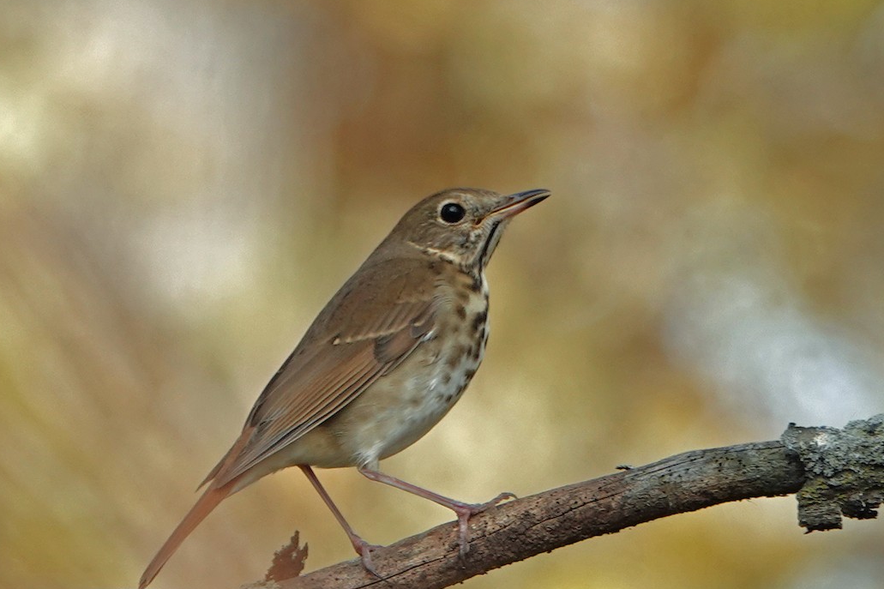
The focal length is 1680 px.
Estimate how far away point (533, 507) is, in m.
0.350
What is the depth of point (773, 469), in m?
0.333
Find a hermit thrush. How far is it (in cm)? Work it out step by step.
Position in the image: (376, 361)
Opposite edges: (145, 586), (524, 191)
Apparent size = √((524 − 145)² + (586 − 191)²) = 547 px
Real size ≈ 15.5 cm
Distance from the camera = focal length × real size ÷ apparent size = 1680 × 15.5 ÷ 547 = 47.6 cm
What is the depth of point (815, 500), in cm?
33.3
